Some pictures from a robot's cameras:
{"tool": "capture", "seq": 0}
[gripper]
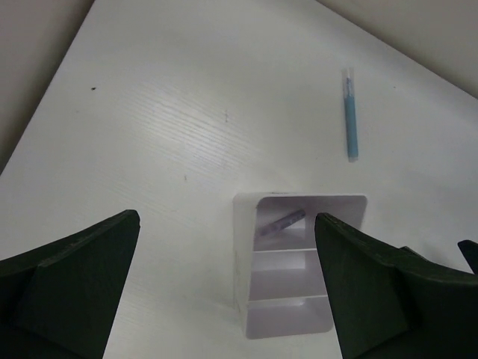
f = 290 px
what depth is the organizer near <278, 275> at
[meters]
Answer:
0.350 metres.
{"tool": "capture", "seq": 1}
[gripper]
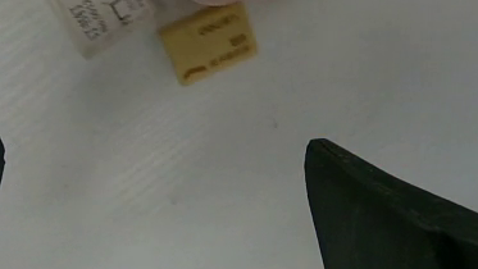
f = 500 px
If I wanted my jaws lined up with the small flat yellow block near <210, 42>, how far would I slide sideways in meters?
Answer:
Right: 0.020 metres.
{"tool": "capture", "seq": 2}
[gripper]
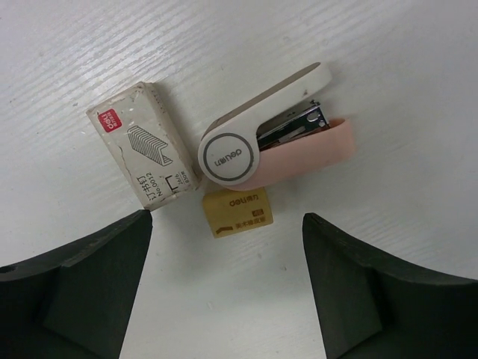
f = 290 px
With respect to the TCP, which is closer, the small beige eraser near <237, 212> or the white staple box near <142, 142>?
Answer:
The small beige eraser.
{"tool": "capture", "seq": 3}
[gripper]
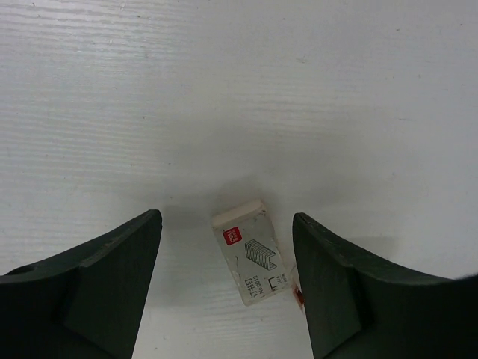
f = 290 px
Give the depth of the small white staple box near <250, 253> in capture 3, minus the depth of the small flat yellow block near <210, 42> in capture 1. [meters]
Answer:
-0.025 metres.
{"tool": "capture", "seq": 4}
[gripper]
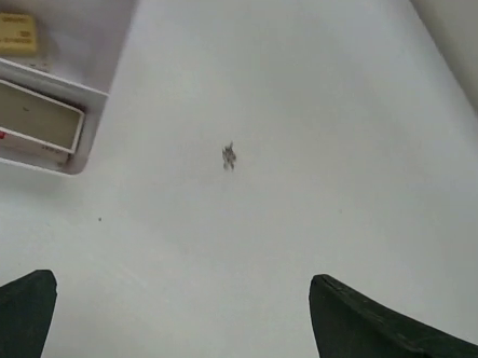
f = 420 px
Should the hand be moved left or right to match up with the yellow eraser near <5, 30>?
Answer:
Left.
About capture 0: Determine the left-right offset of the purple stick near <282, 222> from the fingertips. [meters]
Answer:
Right: 0.057 metres.
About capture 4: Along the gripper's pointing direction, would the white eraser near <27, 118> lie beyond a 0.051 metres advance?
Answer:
Yes.
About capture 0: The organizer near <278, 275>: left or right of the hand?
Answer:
Right.
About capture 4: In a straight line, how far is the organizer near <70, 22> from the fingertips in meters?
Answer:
0.195 metres.
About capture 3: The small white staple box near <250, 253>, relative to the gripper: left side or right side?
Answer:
Right.
